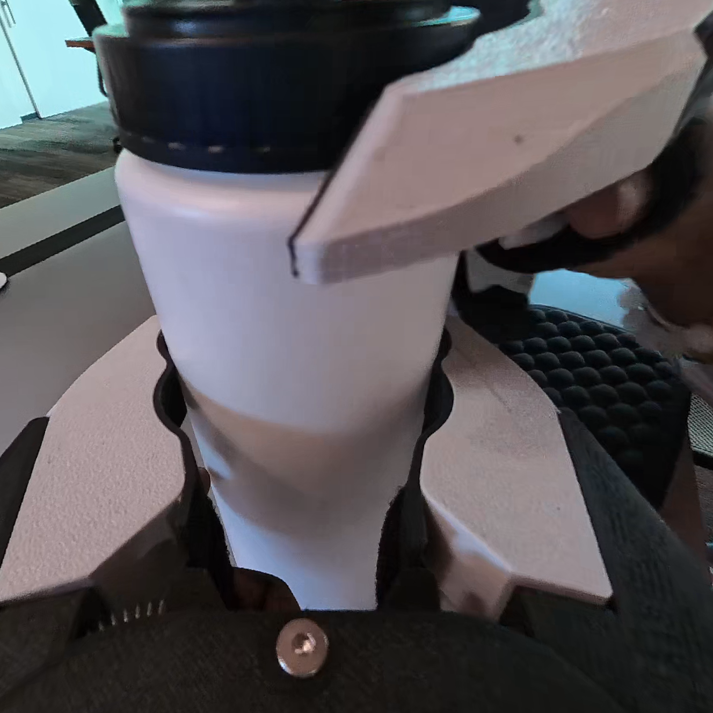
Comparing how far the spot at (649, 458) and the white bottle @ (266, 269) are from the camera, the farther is the spot at (649, 458).
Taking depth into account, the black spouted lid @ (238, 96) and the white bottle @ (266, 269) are 2.3 cm apart.
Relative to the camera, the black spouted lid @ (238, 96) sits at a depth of 5.3 cm.
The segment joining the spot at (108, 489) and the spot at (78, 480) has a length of 0.6 cm.
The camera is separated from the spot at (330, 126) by 5.7 cm.
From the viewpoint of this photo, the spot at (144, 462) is 7.4 cm away.
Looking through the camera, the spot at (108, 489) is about 6.8 cm away.
